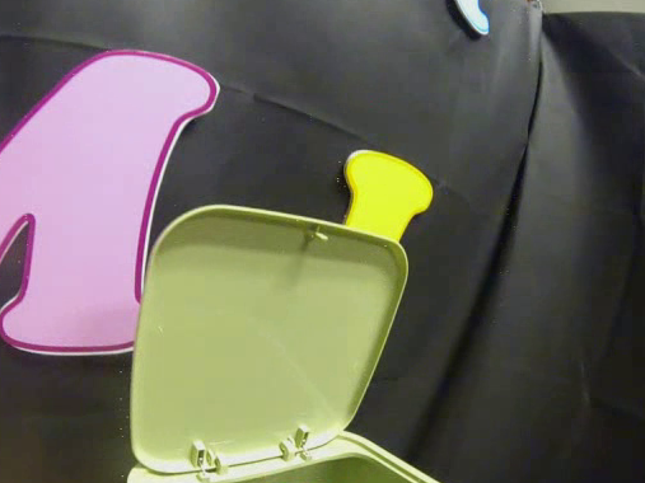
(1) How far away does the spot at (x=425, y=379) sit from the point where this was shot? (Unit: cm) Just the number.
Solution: 65.4
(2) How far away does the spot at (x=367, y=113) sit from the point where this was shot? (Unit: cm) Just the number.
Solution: 46.8
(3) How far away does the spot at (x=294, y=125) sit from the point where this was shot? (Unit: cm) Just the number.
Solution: 39.7
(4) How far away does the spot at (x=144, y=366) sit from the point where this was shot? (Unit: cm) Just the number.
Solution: 18.8
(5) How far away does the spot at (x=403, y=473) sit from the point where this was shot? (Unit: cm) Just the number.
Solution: 24.5
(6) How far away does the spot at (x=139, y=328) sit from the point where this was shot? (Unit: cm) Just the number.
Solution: 18.4
